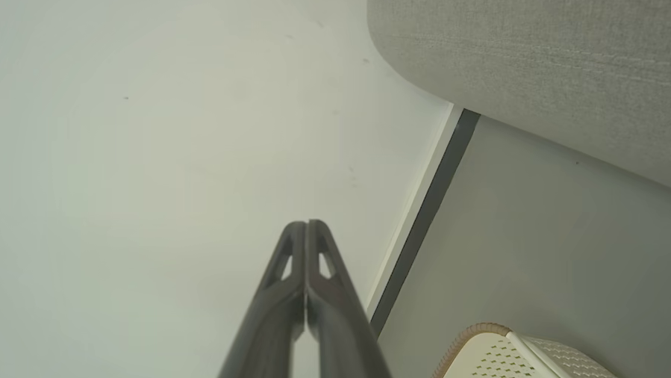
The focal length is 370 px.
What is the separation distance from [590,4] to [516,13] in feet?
0.168

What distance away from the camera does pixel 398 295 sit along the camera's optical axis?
2.682 feet

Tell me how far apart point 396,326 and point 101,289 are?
58.1 centimetres

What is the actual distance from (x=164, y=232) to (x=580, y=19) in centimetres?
60.6

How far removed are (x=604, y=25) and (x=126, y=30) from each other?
20.70 inches

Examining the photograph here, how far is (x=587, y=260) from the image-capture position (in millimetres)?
476

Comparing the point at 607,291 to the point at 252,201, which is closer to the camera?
the point at 607,291

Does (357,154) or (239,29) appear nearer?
(239,29)

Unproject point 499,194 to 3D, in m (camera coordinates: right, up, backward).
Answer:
(0.274, -0.010, -0.628)

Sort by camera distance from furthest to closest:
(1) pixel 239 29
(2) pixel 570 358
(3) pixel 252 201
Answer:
(3) pixel 252 201 > (1) pixel 239 29 > (2) pixel 570 358

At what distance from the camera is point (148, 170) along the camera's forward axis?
559 mm

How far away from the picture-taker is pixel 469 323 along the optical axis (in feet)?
2.042

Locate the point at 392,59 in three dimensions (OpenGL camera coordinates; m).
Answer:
(0.065, 0.148, -0.424)

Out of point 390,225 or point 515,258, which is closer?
point 515,258

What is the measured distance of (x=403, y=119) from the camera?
25.74 inches

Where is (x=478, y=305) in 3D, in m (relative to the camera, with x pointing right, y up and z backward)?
(0.236, -0.193, -0.614)

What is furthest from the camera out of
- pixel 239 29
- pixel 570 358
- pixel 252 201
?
pixel 252 201

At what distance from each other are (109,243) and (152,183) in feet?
0.422

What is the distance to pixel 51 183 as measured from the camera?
0.524m

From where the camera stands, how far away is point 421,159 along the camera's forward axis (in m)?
0.700

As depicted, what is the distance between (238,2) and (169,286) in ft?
1.592

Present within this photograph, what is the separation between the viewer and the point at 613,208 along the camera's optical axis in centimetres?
46.1

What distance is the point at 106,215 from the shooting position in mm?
565
